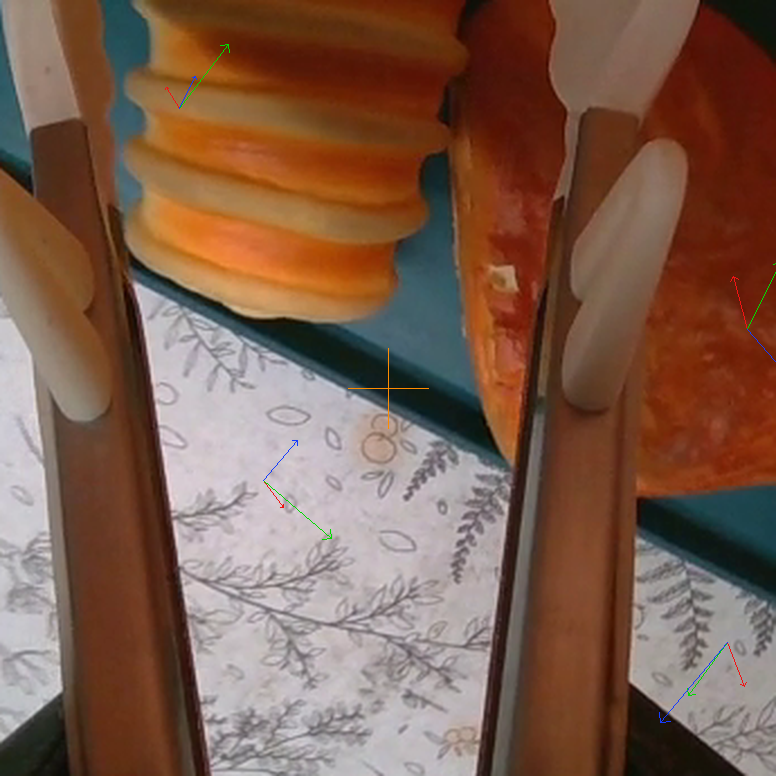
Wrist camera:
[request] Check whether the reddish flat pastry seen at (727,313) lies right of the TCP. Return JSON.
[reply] {"value": true}
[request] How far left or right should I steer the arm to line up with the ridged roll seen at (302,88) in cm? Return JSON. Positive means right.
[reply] {"right_cm": -0.6}
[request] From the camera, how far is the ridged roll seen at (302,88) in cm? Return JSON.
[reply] {"value_cm": 15.6}
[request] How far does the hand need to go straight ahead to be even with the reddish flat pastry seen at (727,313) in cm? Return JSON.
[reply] {"value_cm": 8.2}
